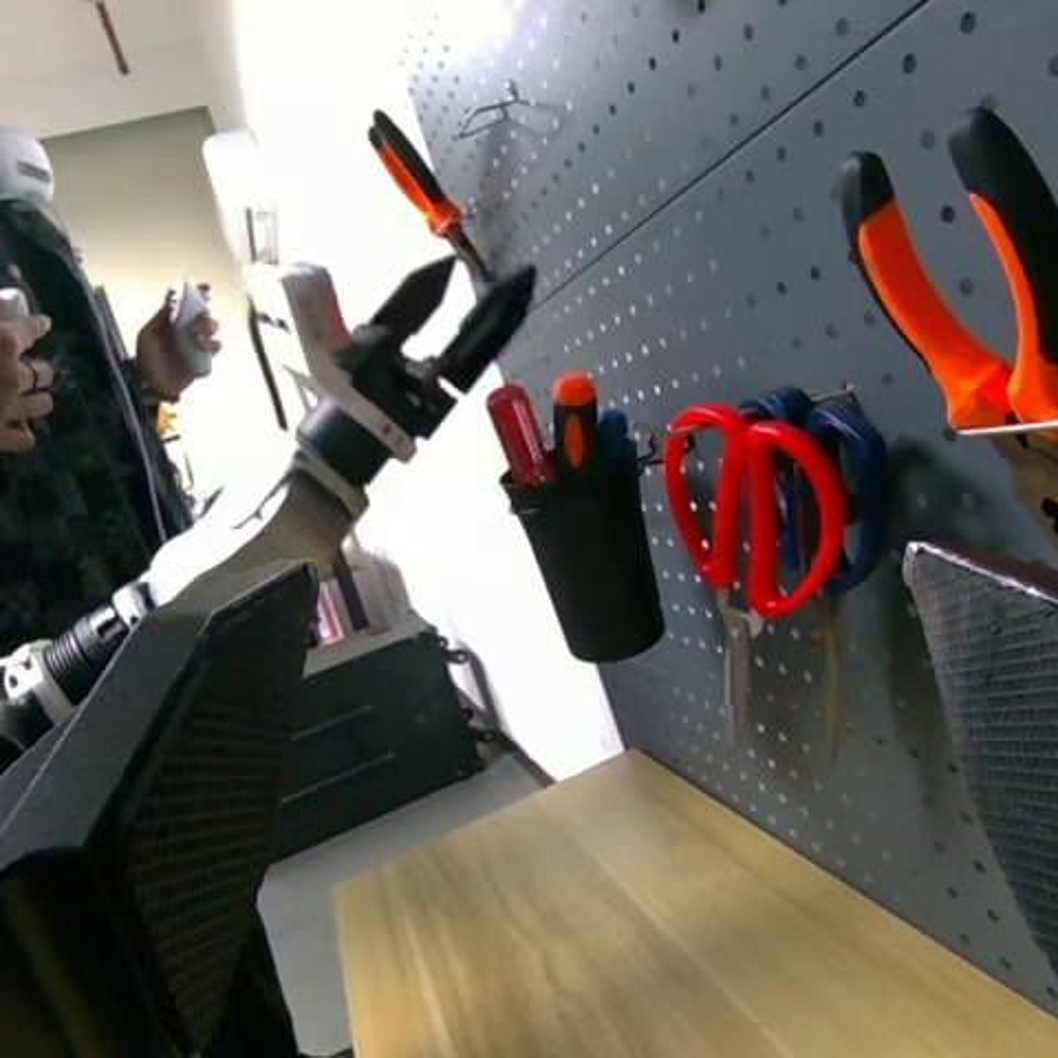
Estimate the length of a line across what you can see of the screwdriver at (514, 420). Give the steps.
Physical size: about 5.4 cm
Opposite edges: (502, 385), (536, 483)
Size in the image = sqrt((536 - 502)^2 + (483 - 385)^2) = 104 px
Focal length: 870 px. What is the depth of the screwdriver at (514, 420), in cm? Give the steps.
Distance = focal length * physical size / size in the image = 870 * 5.4 / 104 = 45.2 cm
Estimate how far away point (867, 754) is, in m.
0.426
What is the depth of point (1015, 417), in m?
0.236
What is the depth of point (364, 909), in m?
0.656
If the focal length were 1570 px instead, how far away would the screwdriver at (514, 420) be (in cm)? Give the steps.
Distance = focal length * physical size / size in the image = 1570 * 5.4 / 104 = 81.5 cm
